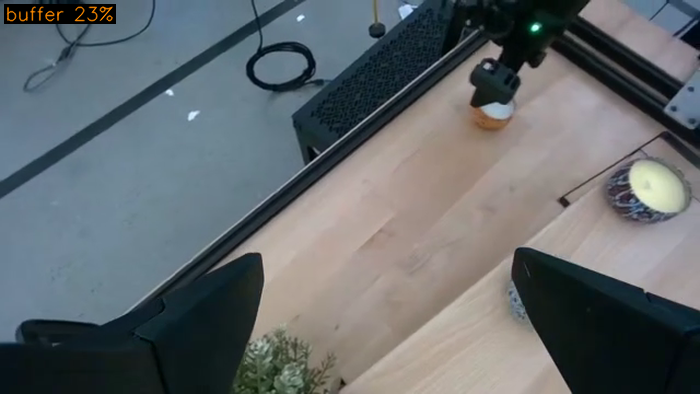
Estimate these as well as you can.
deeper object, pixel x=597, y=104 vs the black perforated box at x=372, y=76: black perforated box at x=372, y=76
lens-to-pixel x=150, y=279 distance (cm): 130.3
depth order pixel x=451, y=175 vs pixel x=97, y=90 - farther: pixel x=97, y=90
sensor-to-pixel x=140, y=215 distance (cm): 139.4
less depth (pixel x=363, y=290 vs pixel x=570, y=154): pixel x=363, y=290
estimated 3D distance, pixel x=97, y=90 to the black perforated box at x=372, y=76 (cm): 141.0
